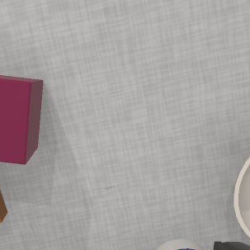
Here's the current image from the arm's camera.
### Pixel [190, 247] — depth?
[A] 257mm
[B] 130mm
A

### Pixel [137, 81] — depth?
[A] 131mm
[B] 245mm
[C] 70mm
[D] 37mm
B

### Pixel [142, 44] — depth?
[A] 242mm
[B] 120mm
A

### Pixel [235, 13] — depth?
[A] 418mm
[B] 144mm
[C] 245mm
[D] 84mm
C

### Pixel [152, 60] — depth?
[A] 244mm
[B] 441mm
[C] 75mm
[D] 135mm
A

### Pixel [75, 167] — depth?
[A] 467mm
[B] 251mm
B

